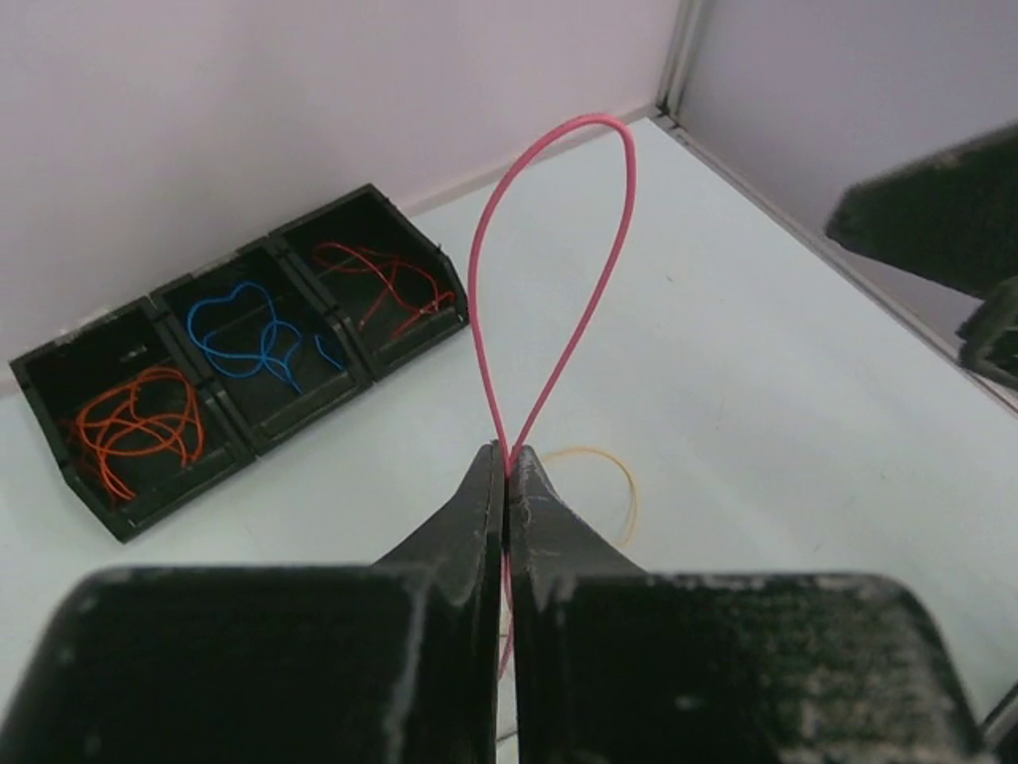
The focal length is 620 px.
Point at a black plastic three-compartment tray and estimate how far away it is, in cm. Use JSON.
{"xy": [83, 358], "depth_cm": 55.8}
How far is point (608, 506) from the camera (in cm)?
55.6
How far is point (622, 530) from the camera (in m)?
0.55
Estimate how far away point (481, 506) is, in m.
0.10
